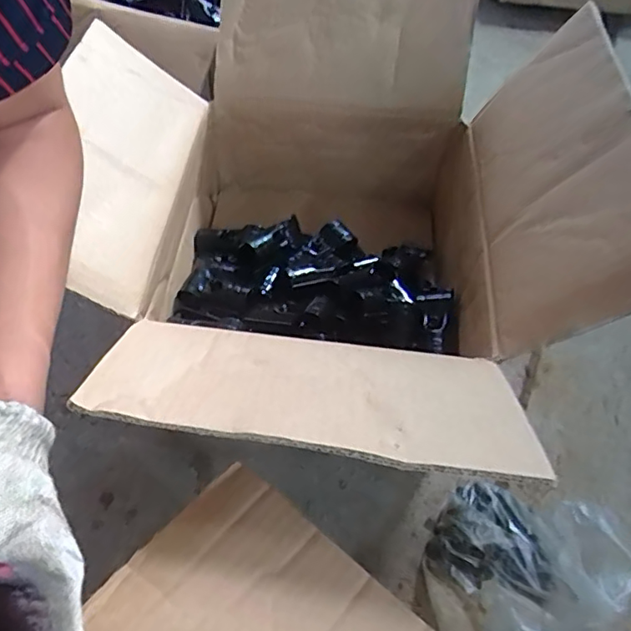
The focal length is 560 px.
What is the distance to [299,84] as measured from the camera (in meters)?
0.62

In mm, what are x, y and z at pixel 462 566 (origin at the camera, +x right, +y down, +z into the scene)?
(112, 194, 444)

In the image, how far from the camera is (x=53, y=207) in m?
0.33

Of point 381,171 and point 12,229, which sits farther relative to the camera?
point 381,171

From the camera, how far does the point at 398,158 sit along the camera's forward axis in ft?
2.09

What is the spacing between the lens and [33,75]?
0.894 feet

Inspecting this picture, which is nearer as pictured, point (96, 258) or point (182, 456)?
point (96, 258)

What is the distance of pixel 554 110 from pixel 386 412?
298 millimetres

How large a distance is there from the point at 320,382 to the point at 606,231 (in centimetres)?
22.0

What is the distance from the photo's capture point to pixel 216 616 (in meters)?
0.30

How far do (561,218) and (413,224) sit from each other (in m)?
0.26

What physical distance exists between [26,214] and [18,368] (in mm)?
95

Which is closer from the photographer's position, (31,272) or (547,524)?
(31,272)

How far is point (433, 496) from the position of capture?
1.614ft

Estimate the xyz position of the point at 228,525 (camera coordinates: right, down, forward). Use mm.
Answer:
(-54, 129, 334)

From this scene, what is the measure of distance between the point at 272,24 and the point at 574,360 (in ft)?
1.56

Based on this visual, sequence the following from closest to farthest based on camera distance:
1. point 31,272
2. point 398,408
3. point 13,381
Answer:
point 13,381
point 31,272
point 398,408

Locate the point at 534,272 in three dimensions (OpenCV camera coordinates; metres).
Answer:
(0.158, -0.031, 0.433)

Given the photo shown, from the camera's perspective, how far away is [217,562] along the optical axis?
0.32 meters

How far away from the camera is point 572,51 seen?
1.518ft

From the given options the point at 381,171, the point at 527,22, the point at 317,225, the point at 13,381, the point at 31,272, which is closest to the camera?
the point at 13,381

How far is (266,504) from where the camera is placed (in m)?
0.35

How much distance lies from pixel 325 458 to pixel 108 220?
0.28 meters
